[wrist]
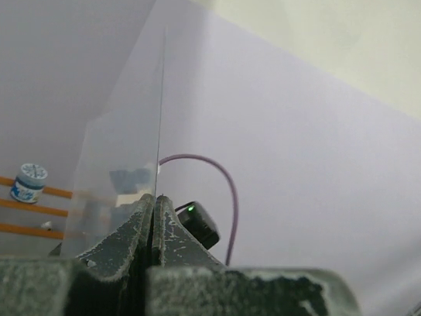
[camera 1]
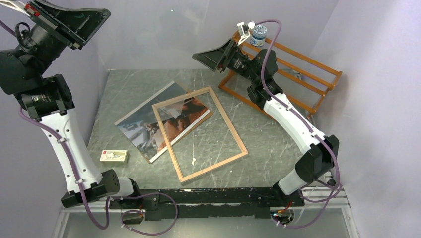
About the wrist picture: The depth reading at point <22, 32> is 25.7in.
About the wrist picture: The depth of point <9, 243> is 30.2in.
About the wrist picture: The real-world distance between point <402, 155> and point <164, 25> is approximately 28.6in.
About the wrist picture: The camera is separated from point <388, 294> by 35.4in.
